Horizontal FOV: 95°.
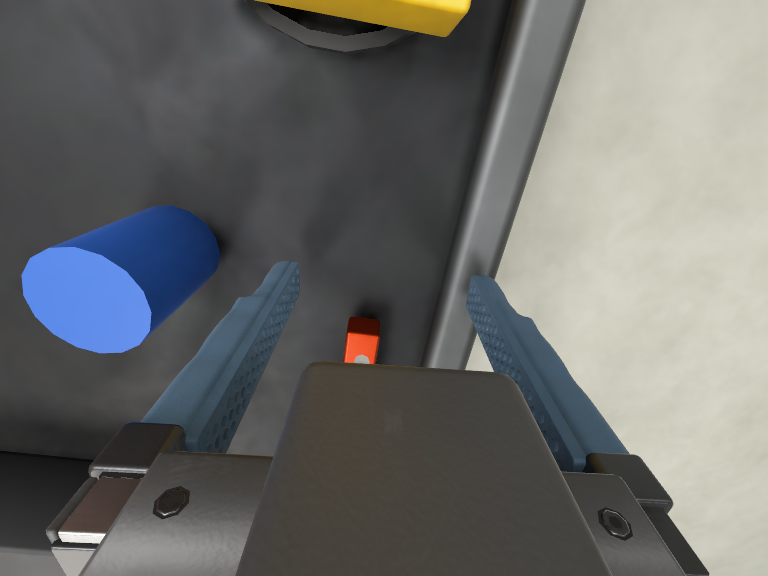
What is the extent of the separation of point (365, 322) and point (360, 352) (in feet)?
0.055

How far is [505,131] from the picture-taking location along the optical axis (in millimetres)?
146

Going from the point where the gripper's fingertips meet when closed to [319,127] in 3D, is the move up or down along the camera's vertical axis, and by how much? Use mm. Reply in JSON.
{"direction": "up", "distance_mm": 69}

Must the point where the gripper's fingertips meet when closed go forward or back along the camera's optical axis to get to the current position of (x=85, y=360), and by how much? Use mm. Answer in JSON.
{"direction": "forward", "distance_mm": 43}

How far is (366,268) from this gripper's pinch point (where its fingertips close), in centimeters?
2.1

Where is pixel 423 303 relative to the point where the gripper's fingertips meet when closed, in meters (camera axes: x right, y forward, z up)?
(0.022, 0.026, -0.010)

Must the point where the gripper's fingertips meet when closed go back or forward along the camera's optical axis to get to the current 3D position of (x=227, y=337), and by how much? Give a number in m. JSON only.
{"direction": "back", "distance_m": 0.064}

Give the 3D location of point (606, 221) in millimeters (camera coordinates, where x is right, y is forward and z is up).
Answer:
(661, 1043, 198)

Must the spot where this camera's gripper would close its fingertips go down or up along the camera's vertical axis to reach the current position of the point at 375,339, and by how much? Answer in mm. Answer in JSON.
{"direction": "down", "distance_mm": 29}

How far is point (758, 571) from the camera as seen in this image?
1899 millimetres

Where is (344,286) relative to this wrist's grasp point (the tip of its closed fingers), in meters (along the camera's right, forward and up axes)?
(-0.022, 0.022, -0.001)

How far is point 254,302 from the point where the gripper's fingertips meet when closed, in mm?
64

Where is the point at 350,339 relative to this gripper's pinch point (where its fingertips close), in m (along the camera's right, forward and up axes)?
(-0.018, 0.015, -0.029)

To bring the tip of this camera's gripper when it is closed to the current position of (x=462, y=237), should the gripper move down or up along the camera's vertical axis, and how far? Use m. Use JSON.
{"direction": "up", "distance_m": 0.022}

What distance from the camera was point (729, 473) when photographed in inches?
60.78

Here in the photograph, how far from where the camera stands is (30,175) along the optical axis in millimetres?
164

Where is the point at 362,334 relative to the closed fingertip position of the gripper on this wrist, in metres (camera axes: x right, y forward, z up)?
(-0.012, 0.015, -0.026)

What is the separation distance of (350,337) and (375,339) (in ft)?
0.043

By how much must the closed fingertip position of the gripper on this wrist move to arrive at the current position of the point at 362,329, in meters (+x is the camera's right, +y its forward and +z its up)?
(-0.012, 0.018, -0.024)
